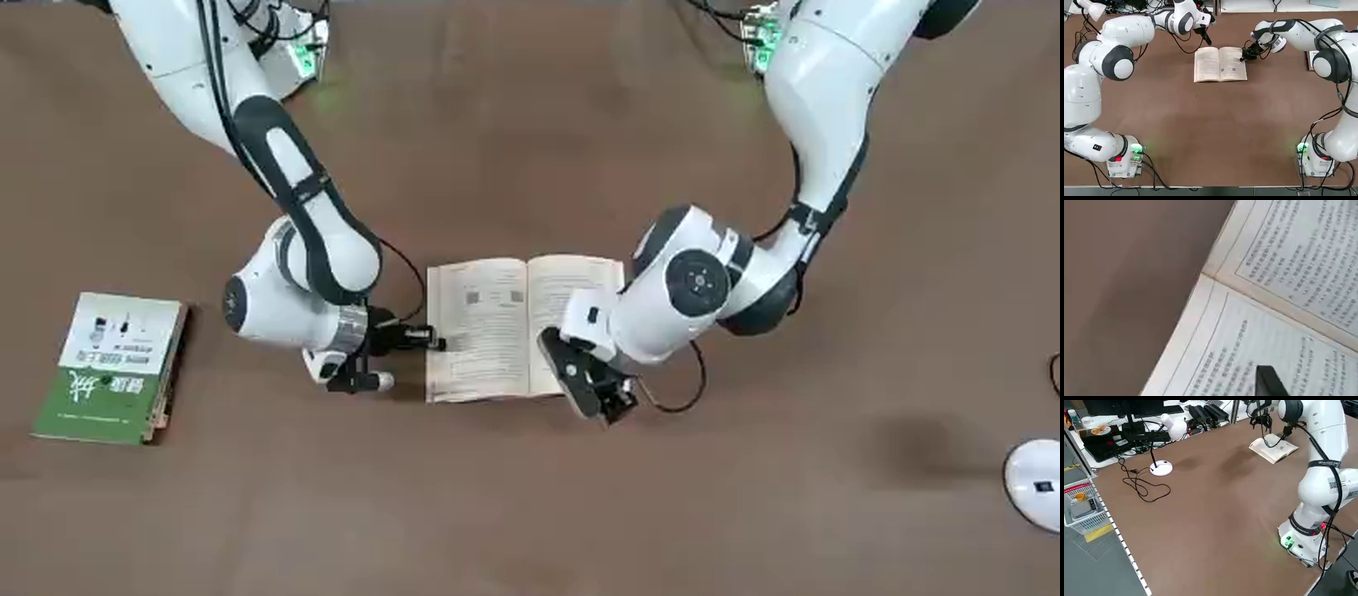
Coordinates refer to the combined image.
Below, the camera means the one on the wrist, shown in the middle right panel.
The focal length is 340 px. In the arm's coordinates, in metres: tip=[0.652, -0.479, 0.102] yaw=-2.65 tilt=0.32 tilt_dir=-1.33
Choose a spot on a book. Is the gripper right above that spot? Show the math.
Book: at (1313, 309)
Going straight down, the gripper lands at: (1157, 357)
Error right in the picture ≈ 0.117 m
Error up in the picture ≈ 0.032 m
Picture right, in the arm's axes = (cos(yaw), sin(yaw)) = (cos(-2.65), sin(-2.65)) = (-0.882, -0.472)
Picture up, in the arm's axes = (-sin(yaw), cos(yaw)) = (0.472, -0.882)
Move = error right × picture right + error up × picture up = 0.117 × (-0.882, -0.472) + 0.032 × (0.472, -0.882) = (-0.088, -0.083) m
Target = tip + move = (0.652, -0.479) + (-0.088, -0.083) = (0.564, -0.562) m
Distance to move = √((-0.088)² + (-0.083)²) = 0.121 m
Lined up (within 0.02 m)? 0.121 ≥ 0.02, so no
